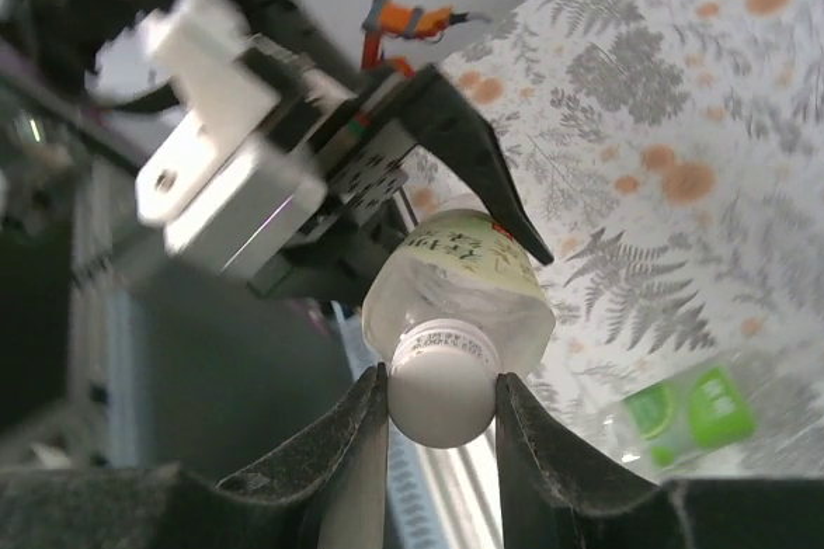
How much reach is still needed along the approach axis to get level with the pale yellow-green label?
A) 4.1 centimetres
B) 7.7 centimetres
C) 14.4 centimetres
B) 7.7 centimetres
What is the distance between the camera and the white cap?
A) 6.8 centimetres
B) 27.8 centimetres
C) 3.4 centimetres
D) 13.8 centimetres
D) 13.8 centimetres
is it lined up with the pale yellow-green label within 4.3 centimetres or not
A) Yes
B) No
A) Yes
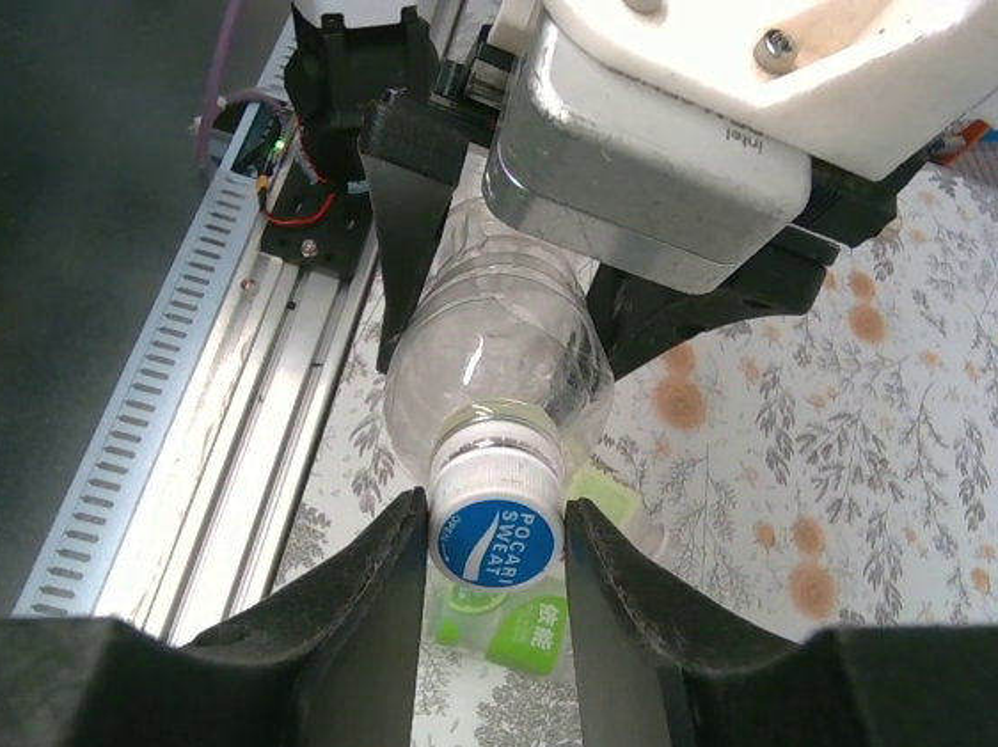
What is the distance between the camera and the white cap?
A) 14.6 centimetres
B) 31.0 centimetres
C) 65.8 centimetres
A) 14.6 centimetres
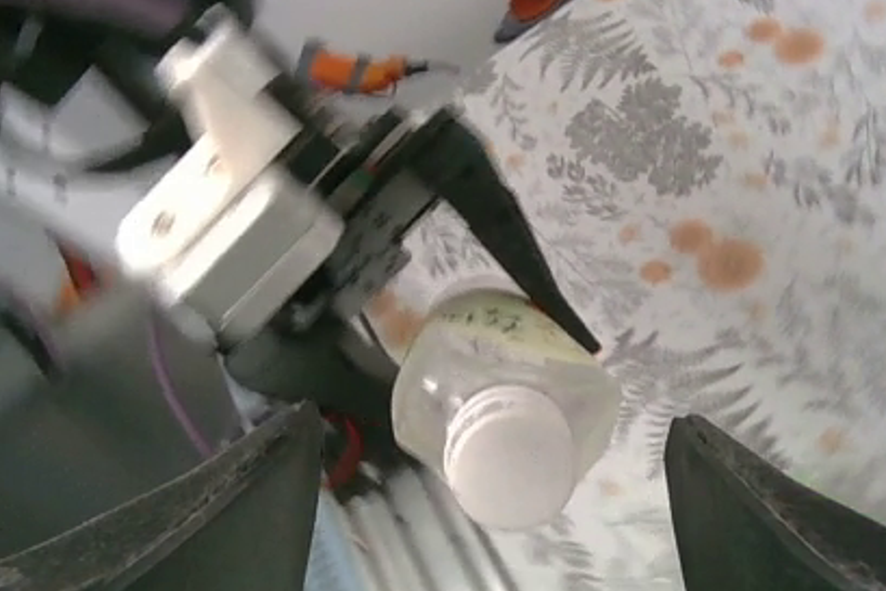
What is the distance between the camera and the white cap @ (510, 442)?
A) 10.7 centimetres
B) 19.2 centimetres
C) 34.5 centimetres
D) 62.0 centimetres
B) 19.2 centimetres
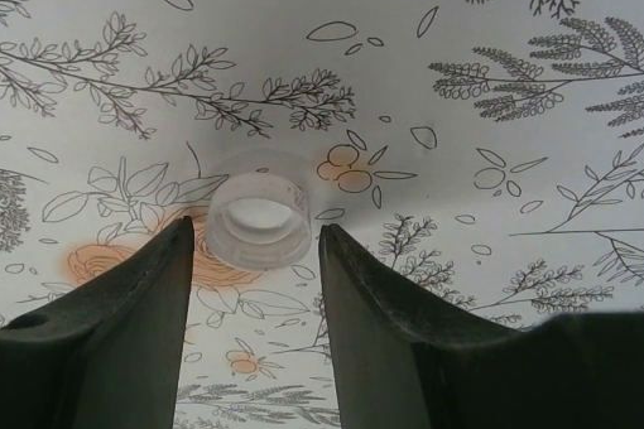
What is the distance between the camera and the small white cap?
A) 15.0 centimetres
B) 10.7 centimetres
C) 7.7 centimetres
A) 15.0 centimetres
